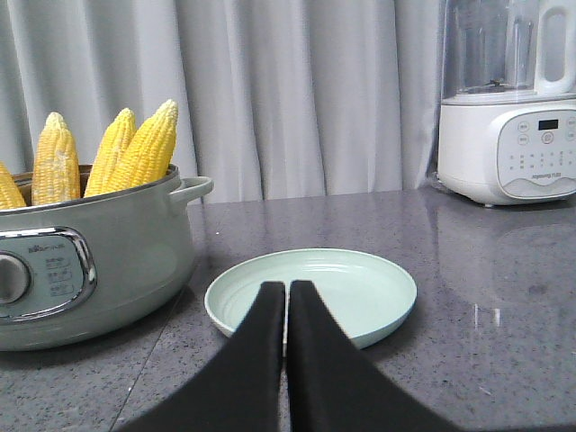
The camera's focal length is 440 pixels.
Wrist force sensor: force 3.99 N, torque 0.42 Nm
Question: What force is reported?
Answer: 3.99 N

Question: does the camera sit more than 17 cm from the pot seen at (x=90, y=260)
Return a boolean.
Answer: true

Question: The green plate seen at (x=360, y=289): more than 64 cm from the lens or not? Return a boolean.
Answer: false

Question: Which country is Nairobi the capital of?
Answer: Kenya

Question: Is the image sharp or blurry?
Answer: The image is sharp and evenly lit.

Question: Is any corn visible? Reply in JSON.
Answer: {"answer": "yes"}

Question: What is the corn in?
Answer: The grey pot

Question: I need to know which is nearer the camera, the point at (x=17, y=64) or the white blender seen at (x=509, y=107).
Answer: The white blender seen at (x=509, y=107) is closer to the camera.

